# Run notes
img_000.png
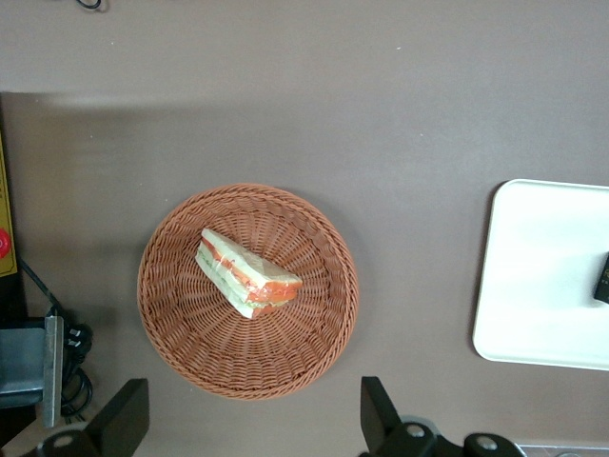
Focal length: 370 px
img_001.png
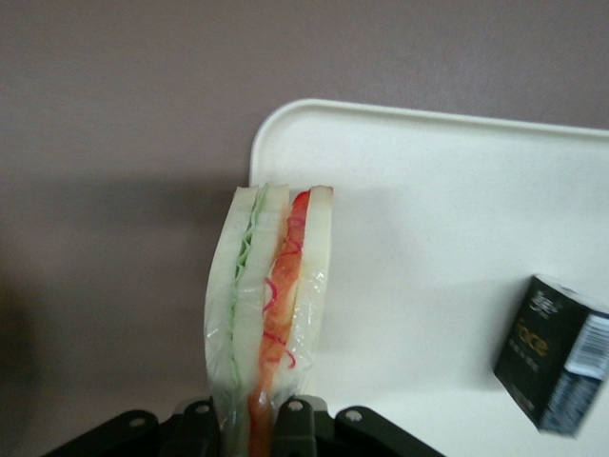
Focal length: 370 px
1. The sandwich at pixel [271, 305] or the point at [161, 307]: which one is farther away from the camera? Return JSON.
{"estimate": "point at [161, 307]"}
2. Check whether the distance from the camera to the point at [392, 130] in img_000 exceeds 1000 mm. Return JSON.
{"estimate": false}
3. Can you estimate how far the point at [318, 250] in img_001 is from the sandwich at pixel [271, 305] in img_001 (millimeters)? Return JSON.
{"estimate_mm": 30}
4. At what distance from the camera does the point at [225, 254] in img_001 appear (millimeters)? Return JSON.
{"estimate_mm": 144}
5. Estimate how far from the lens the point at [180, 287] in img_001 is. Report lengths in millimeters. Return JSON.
{"estimate_mm": 245}
